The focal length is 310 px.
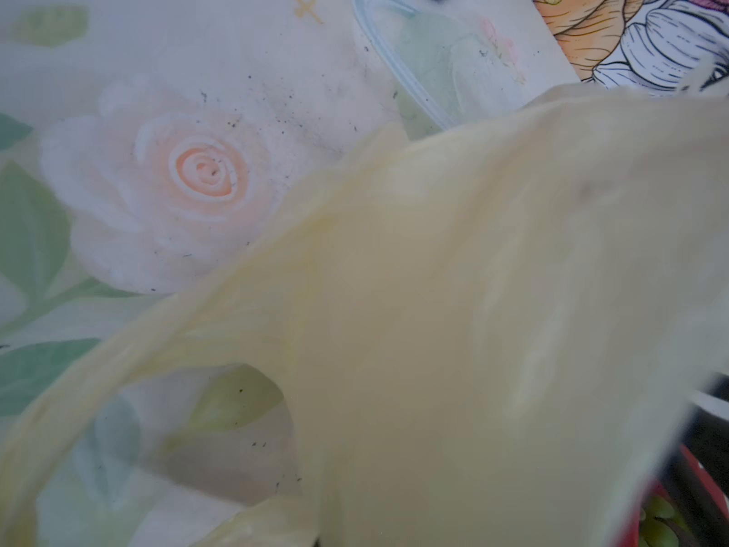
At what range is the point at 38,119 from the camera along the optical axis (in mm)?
128

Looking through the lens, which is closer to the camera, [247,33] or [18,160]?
[18,160]

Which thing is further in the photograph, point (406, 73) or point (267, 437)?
point (406, 73)

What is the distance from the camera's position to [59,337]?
4.77 inches

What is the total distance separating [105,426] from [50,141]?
109mm

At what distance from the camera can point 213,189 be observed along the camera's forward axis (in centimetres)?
15.7

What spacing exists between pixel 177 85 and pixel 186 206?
0.197 feet

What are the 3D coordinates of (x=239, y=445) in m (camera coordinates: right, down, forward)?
(-0.056, 0.072, 0.144)

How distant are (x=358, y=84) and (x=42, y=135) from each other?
0.170 meters

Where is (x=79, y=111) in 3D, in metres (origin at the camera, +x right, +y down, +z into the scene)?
(-0.123, -0.065, 0.135)

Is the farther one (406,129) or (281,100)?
(406,129)

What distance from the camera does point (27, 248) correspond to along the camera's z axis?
121 mm

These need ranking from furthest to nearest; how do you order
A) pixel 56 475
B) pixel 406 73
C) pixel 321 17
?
pixel 406 73
pixel 321 17
pixel 56 475

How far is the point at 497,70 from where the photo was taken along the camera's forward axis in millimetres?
316

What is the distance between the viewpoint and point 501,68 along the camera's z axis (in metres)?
0.321

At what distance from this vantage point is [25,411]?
0.373 ft

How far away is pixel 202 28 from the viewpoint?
0.168 m

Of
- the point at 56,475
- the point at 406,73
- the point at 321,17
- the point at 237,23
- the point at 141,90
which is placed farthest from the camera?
the point at 406,73

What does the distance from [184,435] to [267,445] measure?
0.116 feet

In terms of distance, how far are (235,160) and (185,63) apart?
0.052m

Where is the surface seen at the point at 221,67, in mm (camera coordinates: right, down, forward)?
(-78, -106, 169)

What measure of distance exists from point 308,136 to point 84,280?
0.128m

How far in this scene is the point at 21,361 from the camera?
0.115 m
